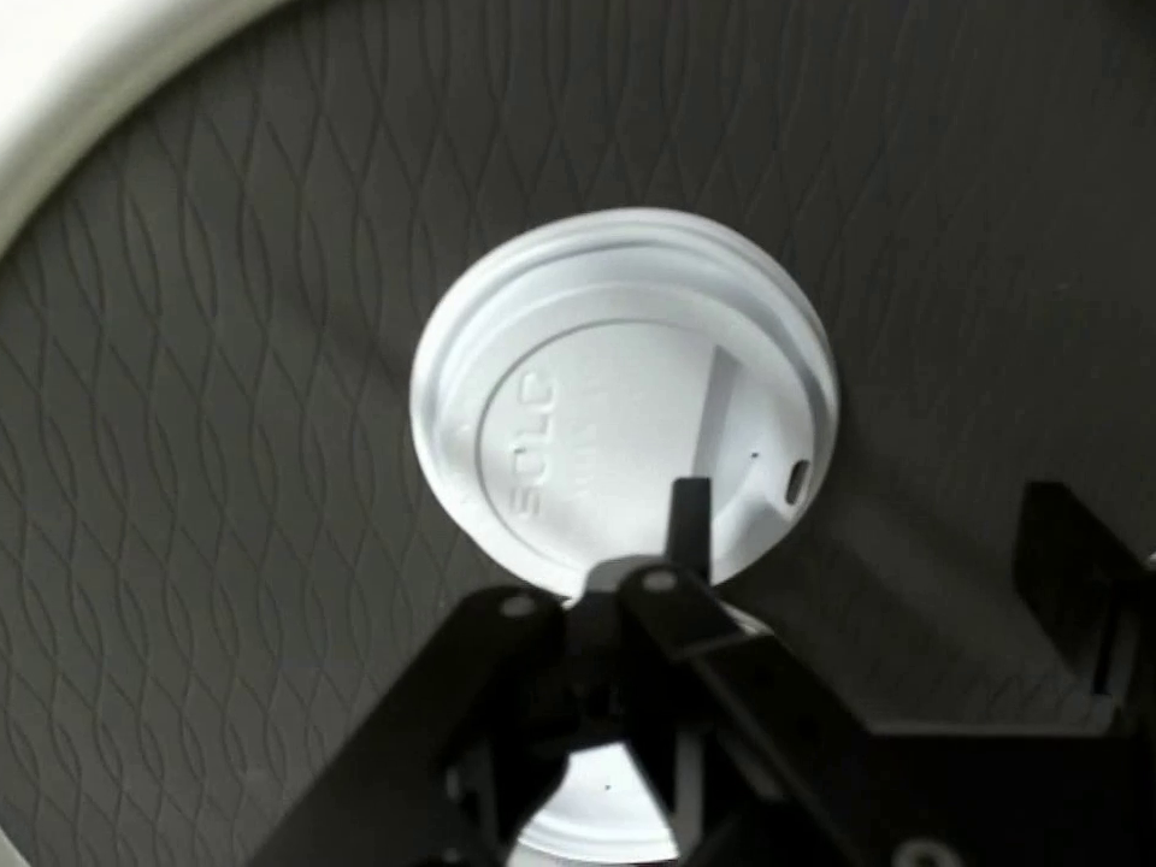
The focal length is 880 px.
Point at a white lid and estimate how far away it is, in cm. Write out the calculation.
Location: (625, 371)
Opposite edges: (413, 427), (833, 374)
Size in pixels = sqrt((833 - 413)^2 + (427 - 374)^2) = 423 px
Real size ≈ 8.9 cm
Depth = focal length * real size / size in pixels = 880 * 8.9 / 423 = 18.5 cm
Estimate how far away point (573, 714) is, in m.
0.116
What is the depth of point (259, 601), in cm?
21.3
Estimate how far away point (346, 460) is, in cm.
19.6
